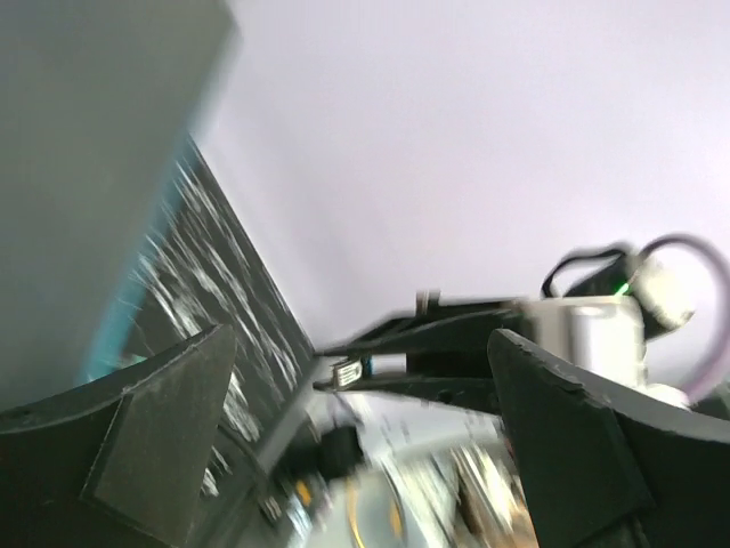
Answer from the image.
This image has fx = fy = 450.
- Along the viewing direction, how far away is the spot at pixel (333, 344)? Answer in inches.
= 38.6
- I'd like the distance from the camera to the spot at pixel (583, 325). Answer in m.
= 0.212
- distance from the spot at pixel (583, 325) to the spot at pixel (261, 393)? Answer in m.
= 0.602
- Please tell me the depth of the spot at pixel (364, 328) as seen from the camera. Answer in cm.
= 95.1
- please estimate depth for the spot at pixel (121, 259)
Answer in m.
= 0.188
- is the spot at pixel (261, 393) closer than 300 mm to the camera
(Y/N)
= N
